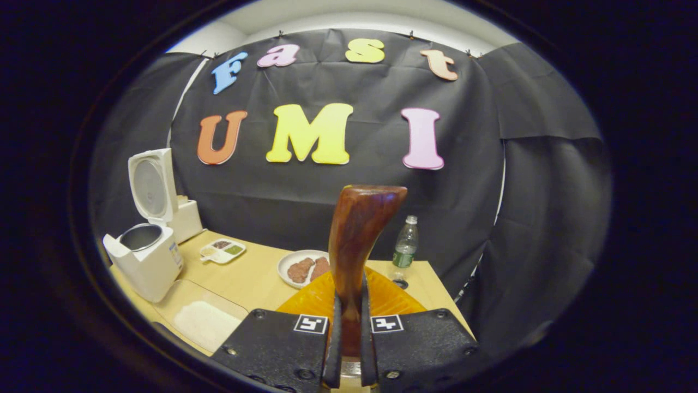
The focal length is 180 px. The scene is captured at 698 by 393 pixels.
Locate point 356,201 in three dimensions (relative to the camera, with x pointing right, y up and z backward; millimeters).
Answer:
(3, -1, -77)

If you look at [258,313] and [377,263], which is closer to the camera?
[258,313]

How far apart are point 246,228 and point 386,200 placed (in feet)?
2.622

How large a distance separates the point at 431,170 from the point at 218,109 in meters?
1.076

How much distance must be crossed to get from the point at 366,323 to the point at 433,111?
0.837 metres

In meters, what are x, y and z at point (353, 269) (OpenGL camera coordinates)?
(0.002, -0.043, -0.088)

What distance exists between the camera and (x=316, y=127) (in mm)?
657

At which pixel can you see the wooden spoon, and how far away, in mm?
(360, 234), 81 mm

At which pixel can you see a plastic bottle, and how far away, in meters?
[404, 245], 0.453 meters

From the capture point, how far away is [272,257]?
1.812 ft

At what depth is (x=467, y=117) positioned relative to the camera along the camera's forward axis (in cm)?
60.6

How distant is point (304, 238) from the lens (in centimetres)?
70.2

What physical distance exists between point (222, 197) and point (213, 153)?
0.253 m

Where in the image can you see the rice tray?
(204, 322)

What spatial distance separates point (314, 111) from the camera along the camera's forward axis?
2.131ft

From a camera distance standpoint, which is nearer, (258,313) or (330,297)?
(258,313)

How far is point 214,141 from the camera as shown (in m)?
0.607

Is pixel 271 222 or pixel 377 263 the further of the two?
pixel 271 222

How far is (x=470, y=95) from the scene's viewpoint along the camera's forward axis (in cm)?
58.2

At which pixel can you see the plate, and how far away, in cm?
(283,268), 47.9 cm

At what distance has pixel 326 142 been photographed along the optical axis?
66.4 cm

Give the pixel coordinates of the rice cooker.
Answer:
[144, 259]
